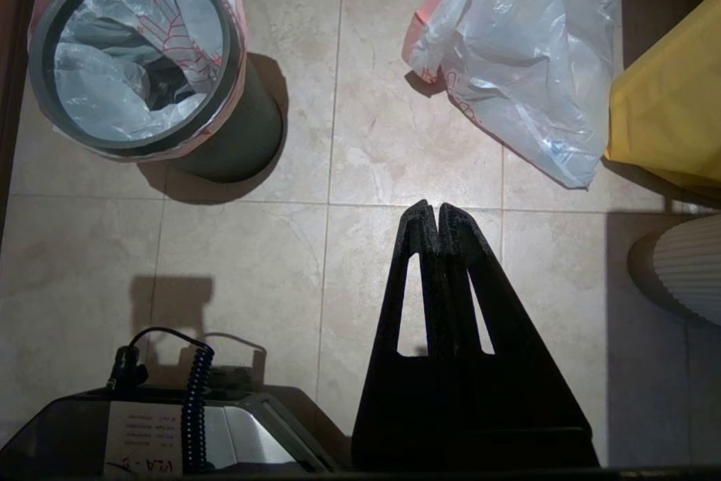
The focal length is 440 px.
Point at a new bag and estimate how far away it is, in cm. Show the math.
Position in the image: (533, 74)
Edges: (417, 74), (610, 88)
Apparent size = √((610 − 417)² + (88 − 74)²) = 194 px
True size ≈ 30.2 cm
Distance from the camera = focal length × true size / apparent size = 440 × 30.2 / 194 = 68.5 cm
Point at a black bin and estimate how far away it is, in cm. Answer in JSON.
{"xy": [252, 136], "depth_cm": 69.3}
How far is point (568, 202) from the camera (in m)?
0.756
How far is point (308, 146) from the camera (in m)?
0.796
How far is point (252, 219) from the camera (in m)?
0.787
